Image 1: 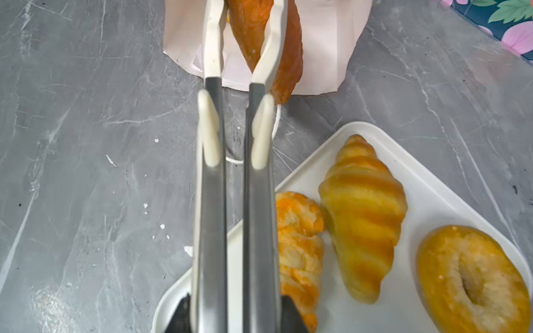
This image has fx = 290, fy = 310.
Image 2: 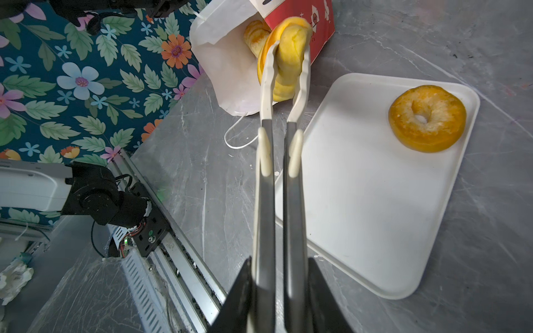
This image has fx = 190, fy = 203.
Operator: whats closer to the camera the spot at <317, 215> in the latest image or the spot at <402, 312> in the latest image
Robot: spot at <402, 312> in the latest image
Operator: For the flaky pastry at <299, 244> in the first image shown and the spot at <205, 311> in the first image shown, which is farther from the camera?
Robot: flaky pastry at <299, 244> in the first image shown
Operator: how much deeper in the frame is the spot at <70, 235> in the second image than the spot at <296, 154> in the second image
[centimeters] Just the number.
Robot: 40.4
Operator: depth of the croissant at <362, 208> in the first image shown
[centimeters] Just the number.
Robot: 27.4
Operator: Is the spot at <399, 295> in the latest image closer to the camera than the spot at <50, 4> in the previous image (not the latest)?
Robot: Yes
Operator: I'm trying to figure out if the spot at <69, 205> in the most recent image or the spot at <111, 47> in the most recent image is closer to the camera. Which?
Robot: spot at <69, 205> in the most recent image
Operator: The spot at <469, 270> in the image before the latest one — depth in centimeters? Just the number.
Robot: 29.1
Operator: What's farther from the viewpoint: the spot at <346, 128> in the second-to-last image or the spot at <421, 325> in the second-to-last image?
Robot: spot at <346, 128> in the second-to-last image
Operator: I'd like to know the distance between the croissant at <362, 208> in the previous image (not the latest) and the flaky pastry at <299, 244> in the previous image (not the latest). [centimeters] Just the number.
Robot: 6.7
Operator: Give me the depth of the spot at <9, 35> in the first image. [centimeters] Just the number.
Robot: 34.0
